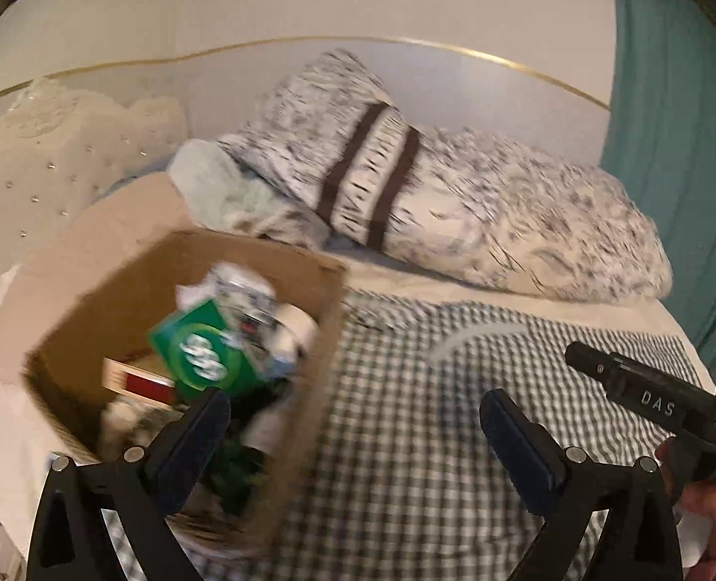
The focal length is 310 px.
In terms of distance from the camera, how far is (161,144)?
3.466ft

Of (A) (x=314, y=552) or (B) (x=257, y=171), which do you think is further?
(B) (x=257, y=171)

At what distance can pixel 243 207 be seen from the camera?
1.821ft

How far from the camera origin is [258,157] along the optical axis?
0.520m

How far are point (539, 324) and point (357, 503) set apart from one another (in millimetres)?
432

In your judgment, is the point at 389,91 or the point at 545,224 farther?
the point at 389,91

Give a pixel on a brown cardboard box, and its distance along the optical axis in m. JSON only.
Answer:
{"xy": [311, 360], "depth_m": 0.204}

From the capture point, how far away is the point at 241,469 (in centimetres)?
21.5

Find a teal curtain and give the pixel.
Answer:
(688, 138)

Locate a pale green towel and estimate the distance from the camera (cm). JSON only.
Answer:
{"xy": [212, 187], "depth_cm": 52.2}

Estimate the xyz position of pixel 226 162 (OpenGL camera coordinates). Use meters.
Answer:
(-0.274, 0.270, -0.555)

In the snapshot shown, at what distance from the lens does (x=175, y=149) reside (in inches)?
45.29

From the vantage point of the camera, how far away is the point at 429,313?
479mm

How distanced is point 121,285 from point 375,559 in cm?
35.3

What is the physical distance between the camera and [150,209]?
461 mm

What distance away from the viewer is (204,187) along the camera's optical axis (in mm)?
517

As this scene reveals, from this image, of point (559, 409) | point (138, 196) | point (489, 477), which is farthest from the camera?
point (138, 196)

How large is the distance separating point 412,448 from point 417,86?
1205 millimetres

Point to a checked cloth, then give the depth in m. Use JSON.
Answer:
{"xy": [440, 410], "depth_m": 0.335}

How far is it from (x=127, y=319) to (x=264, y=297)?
15.1cm

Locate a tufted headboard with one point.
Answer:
(43,162)

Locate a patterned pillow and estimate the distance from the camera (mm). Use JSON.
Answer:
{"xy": [465, 212], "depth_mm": 493}

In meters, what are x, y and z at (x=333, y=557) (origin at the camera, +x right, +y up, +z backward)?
(-0.020, -0.231, -0.188)
